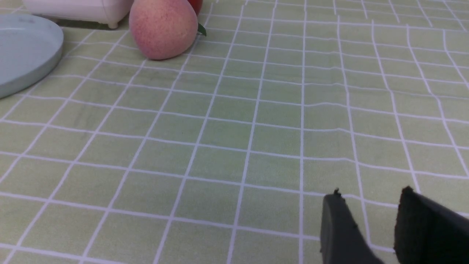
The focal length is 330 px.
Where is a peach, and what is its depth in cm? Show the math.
Location: (163, 23)
Edge pixels: (130, 30), (197, 30)
Span in the image = 197 - 130 = 67 px
Actual span ~ 7.7 cm
Depth = focal length * actual span / span in the image = 330 * 7.7 / 67 = 37.9 cm
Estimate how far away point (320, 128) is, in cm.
32.5
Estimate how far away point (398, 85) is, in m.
0.38
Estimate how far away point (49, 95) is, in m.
0.35
